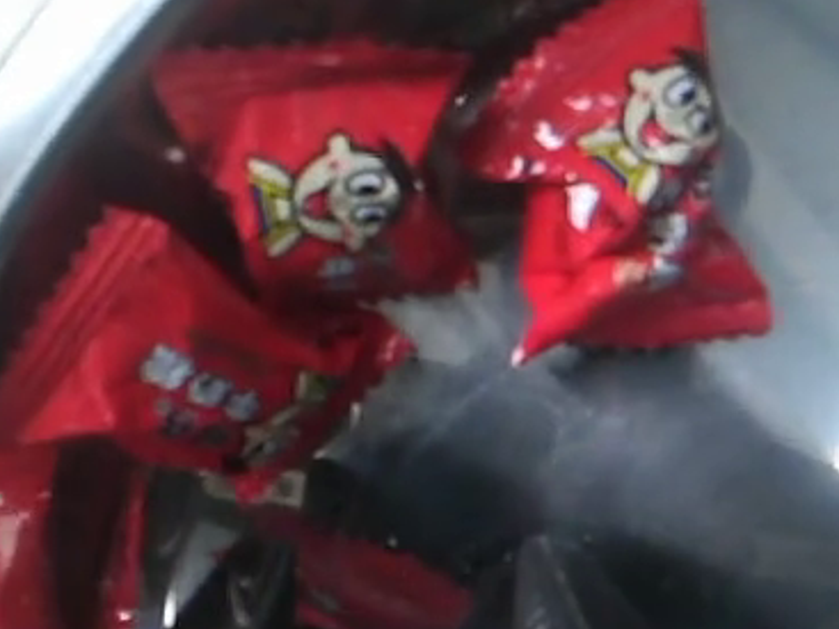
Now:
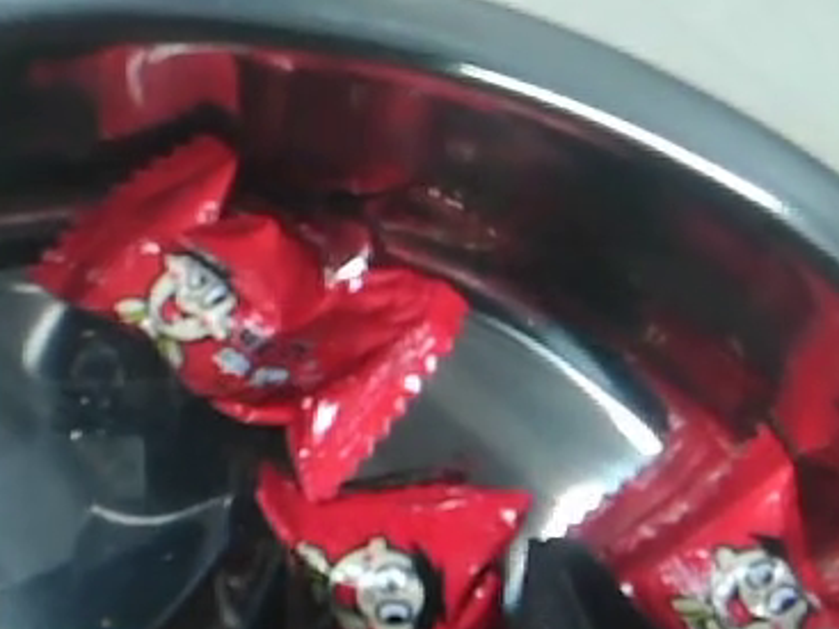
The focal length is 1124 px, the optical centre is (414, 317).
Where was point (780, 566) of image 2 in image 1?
out of view
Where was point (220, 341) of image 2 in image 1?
out of view
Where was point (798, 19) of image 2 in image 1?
out of view
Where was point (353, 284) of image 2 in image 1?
out of view
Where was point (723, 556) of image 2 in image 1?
out of view
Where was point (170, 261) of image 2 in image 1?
out of view
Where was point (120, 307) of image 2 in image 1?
out of view
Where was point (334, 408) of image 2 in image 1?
out of view
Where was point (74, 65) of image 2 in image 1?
out of view
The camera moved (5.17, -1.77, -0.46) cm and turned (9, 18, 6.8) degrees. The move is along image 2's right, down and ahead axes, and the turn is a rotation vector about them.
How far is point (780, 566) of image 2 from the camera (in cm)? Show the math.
Same point in image 1: out of view, so can't triangulate
Depth ≈ 13.7 cm
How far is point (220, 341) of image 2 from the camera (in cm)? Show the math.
Same point in image 1: out of view, so can't triangulate
Depth ≈ 12.5 cm
